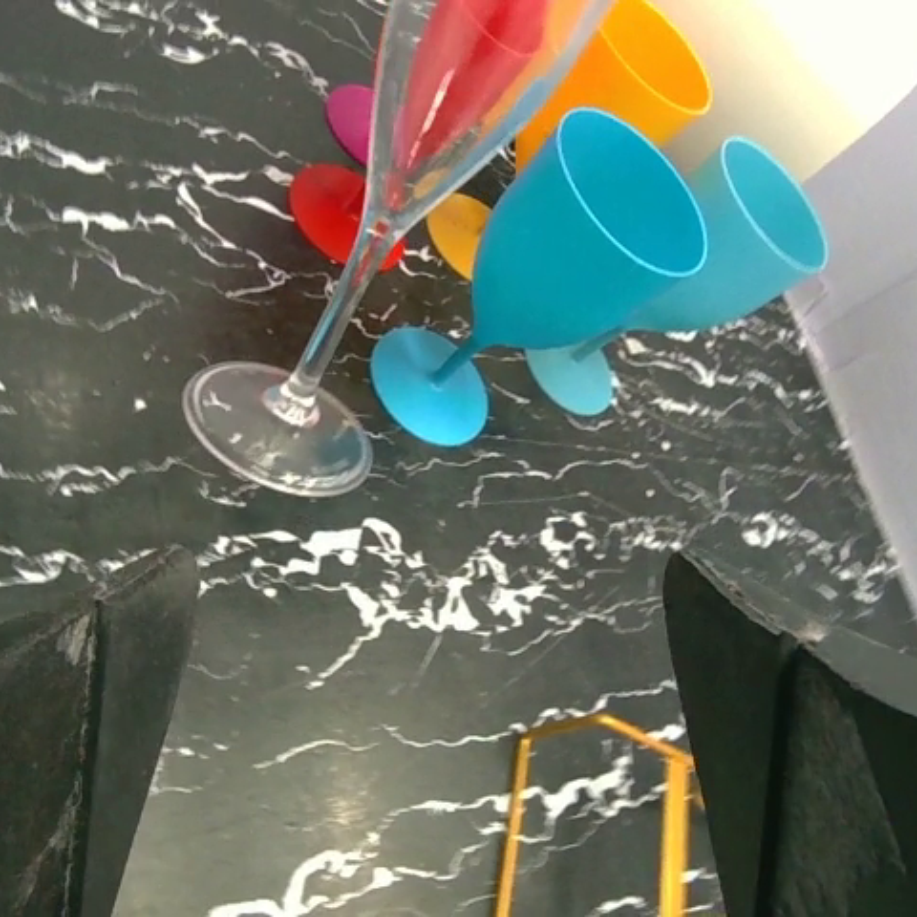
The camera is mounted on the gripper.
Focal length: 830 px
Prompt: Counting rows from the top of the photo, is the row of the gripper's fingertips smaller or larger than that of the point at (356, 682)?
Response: smaller

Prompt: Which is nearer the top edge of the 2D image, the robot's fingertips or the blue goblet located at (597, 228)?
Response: the blue goblet located at (597, 228)

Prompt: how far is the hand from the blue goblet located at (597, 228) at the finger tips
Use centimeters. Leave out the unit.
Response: 20.6

